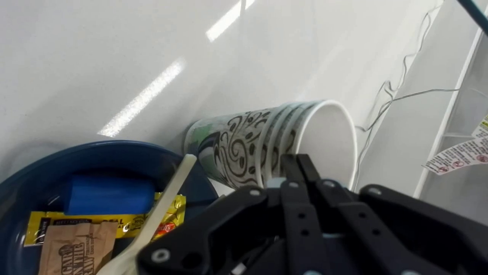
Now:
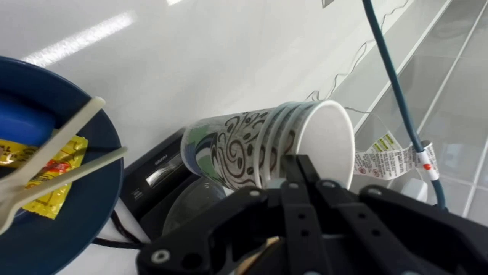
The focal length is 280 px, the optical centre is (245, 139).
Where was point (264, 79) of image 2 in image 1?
[330, 86]
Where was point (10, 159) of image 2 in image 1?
[125, 230]
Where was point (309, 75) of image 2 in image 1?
[375, 67]
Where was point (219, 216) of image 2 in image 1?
on the gripper
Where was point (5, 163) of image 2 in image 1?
[121, 235]
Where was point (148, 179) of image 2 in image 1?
hidden
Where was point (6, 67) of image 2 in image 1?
[109, 149]
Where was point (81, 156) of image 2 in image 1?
[182, 213]
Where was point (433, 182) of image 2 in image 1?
out of view
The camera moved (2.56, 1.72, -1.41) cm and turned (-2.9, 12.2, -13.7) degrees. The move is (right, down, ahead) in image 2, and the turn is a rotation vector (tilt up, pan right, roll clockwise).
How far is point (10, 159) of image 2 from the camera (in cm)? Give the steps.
In image 1: (125, 230)
Lens distortion: small
Corrected for the turn = (125, 230) rotated by (2.9, -12.2, 13.7) degrees = (29, 184)
Parallax in y = 184 - 159 = 25 px
Pixels from centre = 184 - 139 = 45 px
Depth = (focal length · move down - pixels from centre · move ahead) / parallax = (280 · 1.72 - 45 · (-1.41)) / 25 = (481.6 - (-63.45)) / 25 = 545.05 / 25 = 21.8 cm
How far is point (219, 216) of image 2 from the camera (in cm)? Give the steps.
In image 1: it moves with the camera, so can't triangulate
Depth by eye ≈ 10.4 cm
